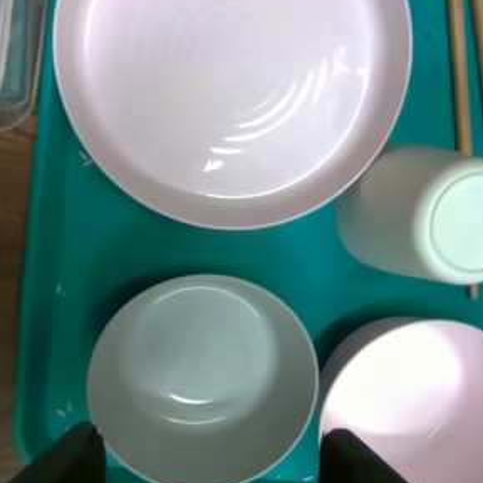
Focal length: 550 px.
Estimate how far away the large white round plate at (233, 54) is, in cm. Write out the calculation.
True size ≈ 18.2 cm
Edges: (61, 92), (405, 92)
Apparent size = 405 − 61 = 344 px
Distance = focal length × true size ÷ apparent size = 550 × 18.2 ÷ 344 = 29.1 cm
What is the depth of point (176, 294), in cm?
31.1
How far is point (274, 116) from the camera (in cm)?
30.5
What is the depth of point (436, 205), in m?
0.237
